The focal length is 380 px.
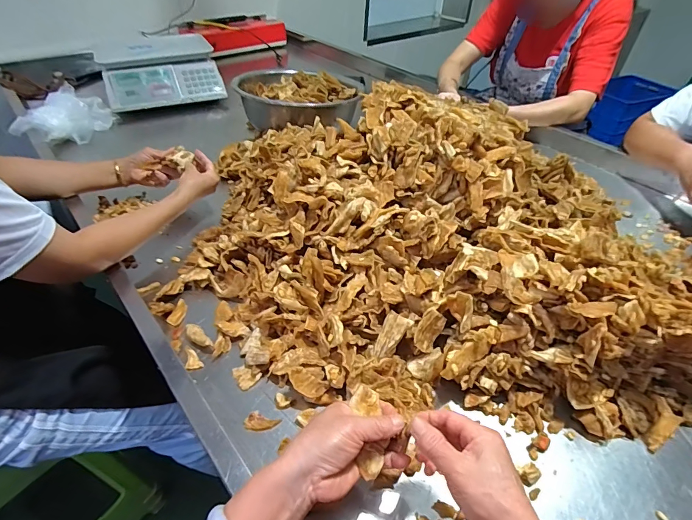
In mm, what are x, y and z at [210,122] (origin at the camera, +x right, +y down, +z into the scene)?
(-425, -424, 1221)

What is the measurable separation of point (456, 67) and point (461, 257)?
0.951 m

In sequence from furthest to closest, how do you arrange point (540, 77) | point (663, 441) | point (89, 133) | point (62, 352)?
point (540, 77) > point (89, 133) > point (62, 352) > point (663, 441)

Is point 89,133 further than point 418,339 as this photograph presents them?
Yes

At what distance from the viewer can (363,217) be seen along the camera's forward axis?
0.610 meters

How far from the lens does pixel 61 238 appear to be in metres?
0.493

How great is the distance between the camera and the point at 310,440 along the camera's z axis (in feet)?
1.054

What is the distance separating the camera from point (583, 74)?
108.9 cm

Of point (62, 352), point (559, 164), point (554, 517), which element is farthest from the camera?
point (559, 164)

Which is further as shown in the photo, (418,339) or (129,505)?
(129,505)

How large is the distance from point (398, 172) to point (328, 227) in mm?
158

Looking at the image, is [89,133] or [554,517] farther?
[89,133]

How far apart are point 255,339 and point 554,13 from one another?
4.125ft

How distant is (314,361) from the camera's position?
1.638 feet

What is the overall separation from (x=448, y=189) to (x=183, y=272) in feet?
1.519

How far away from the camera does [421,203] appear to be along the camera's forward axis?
62.6cm

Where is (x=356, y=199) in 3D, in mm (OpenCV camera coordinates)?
(17, -94, 608)

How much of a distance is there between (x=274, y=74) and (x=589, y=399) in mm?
1048

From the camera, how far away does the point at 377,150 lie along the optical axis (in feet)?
2.237

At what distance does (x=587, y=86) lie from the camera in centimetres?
109.0

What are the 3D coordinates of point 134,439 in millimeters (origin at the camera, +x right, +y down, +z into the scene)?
(-367, 313, 644)

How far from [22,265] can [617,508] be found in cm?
74.6

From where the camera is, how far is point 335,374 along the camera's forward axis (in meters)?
0.480
